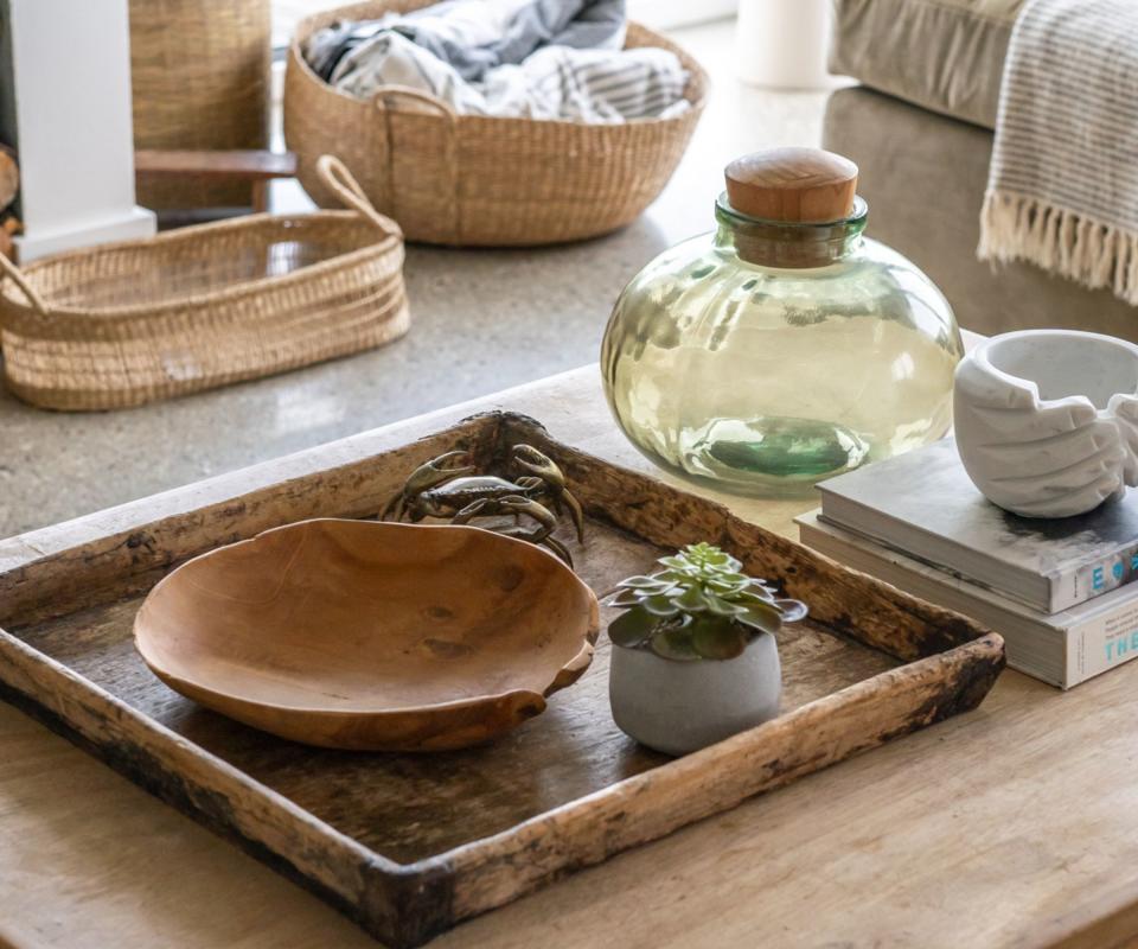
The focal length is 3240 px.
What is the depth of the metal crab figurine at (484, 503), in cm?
240.3
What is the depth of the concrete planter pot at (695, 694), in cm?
213.4
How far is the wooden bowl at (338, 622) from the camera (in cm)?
226.8
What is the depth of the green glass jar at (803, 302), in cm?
253.7
